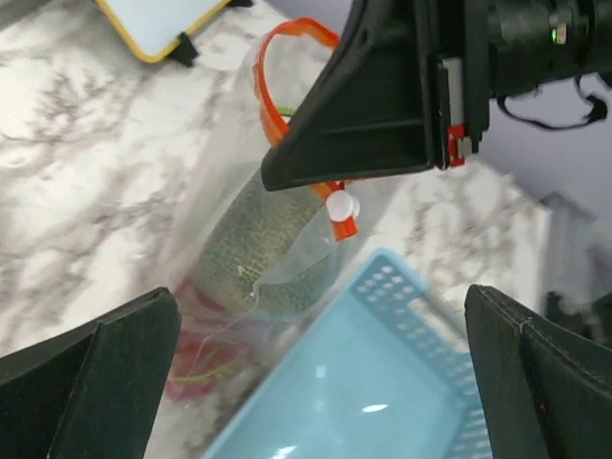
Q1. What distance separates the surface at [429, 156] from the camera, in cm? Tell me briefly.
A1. Seen from the camera, the surface at [429, 156] lies at a depth of 23.4 cm.

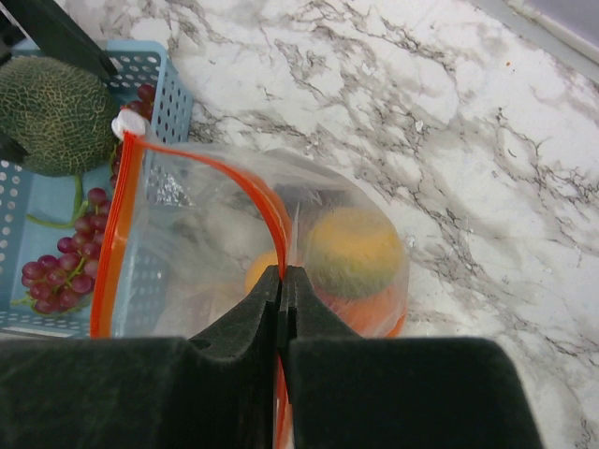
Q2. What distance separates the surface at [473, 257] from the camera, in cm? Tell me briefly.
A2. Seen from the camera, the surface at [473, 257] lies at a depth of 36.3 cm.

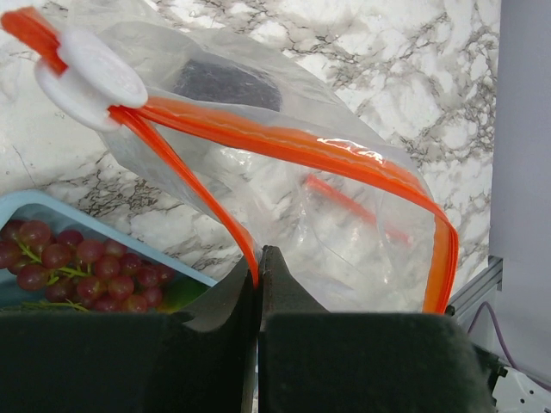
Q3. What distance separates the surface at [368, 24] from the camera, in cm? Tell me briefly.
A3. Seen from the camera, the surface at [368, 24] lies at a depth of 41.2 cm.

